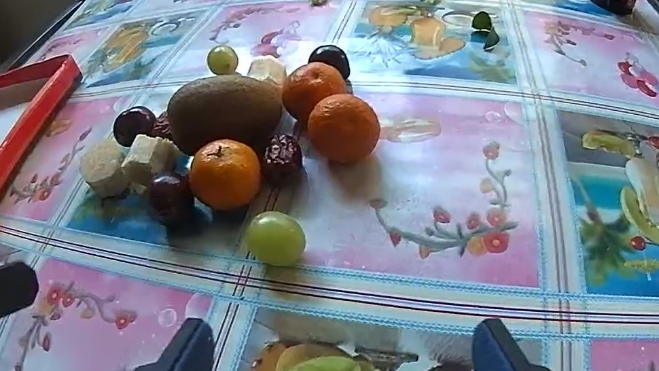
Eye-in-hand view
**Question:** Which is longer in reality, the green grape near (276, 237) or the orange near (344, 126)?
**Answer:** The orange.

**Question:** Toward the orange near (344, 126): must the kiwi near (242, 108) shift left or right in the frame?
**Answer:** Right.

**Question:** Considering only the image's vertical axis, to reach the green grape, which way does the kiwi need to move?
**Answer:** Down.

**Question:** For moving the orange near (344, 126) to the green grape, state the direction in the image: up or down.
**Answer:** Down.

